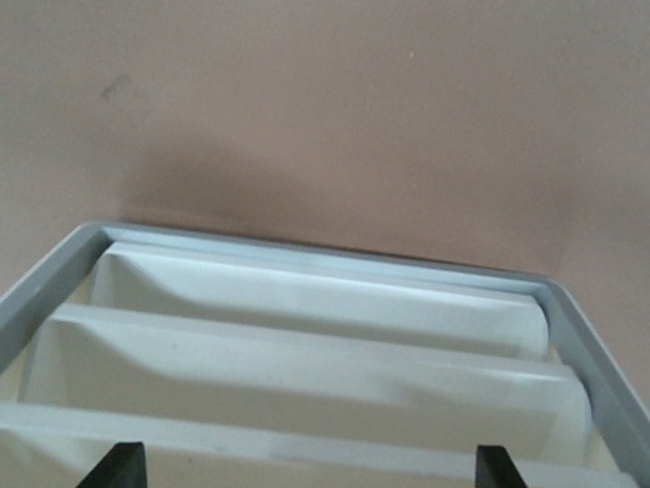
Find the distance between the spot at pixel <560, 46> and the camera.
About 27.5 cm

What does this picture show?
It shows a close view of a plastic unit with a row of white, drawer-like sections inside a grey frame, against a plain brownish surface, with two dark gripper tips at the bottom edge.

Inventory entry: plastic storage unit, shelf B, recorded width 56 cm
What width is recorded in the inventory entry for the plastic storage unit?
The recorded width is 56 cm.

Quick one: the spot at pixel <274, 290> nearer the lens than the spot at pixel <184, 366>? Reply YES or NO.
NO

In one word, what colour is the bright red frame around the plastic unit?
Grey

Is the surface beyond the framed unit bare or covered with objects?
The surface is bare, apart from a few faint marks.

